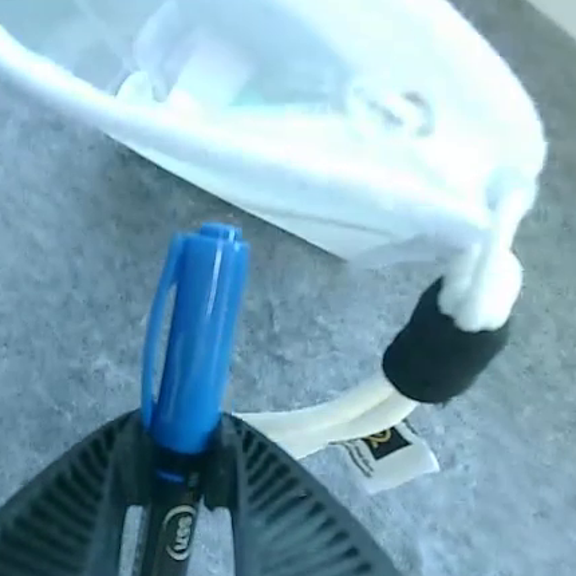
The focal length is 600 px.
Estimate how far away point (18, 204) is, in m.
0.268
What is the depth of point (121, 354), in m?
0.247
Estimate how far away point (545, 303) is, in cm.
29.6
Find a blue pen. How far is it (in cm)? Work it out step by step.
Position in the image: (206, 260)
Endpoints: (143, 423), (212, 436)
Size in pixels = sqrt((212 - 143)**2 + (436 - 423)**2) = 70 px
Real size ~ 1.4 cm
Distance from the camera = focal length * real size / size in pixels = 600 * 1.4 / 70 = 12.0 cm
